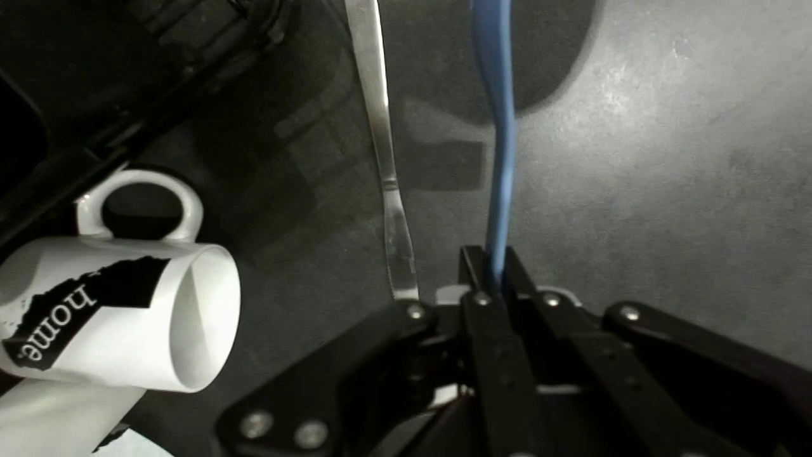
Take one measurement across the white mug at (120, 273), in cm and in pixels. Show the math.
Actual size ~ 12.8 cm
Edge pixels: (111, 385), (129, 170)
Size in the image = sqrt((129 - 111)**2 + (385 - 170)**2) = 216 px
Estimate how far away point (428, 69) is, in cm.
26.6
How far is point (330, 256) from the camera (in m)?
0.313
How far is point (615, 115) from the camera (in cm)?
26.4
